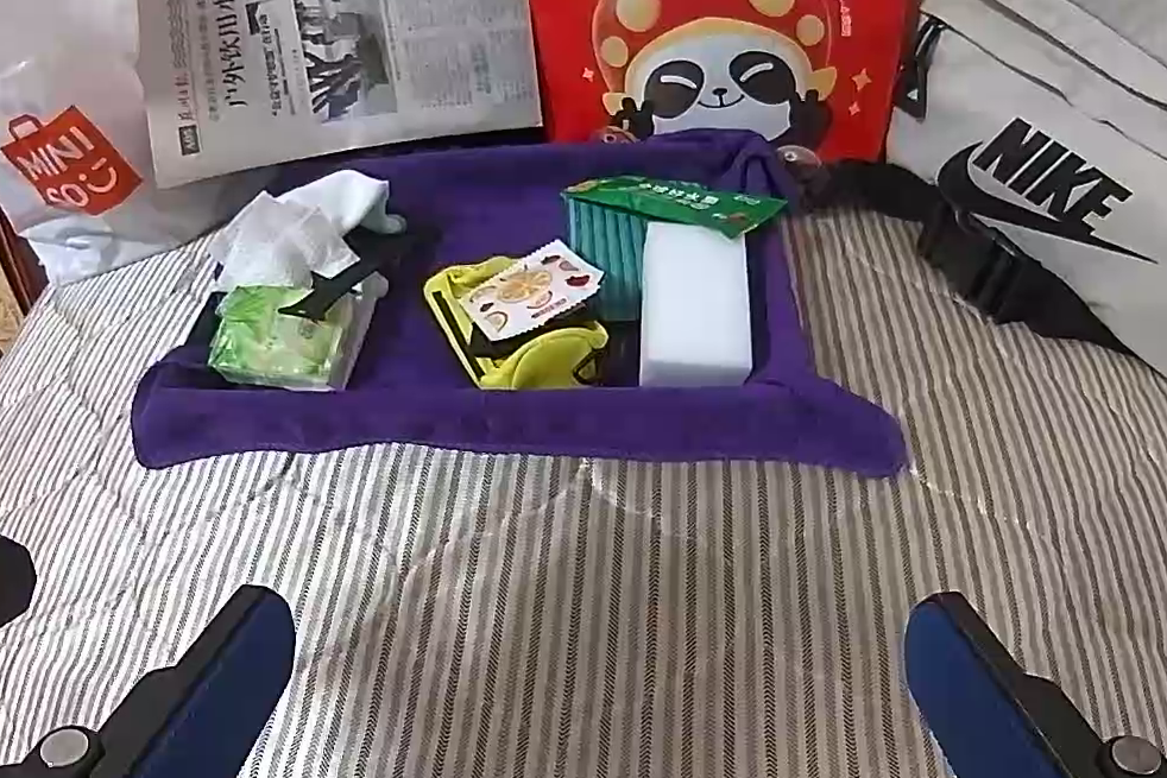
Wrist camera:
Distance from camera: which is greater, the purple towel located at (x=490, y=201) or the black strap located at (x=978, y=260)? purple towel
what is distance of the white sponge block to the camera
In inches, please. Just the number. 13.5
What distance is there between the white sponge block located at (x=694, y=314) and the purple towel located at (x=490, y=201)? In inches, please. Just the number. 7.6
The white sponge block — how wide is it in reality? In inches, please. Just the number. 2.0
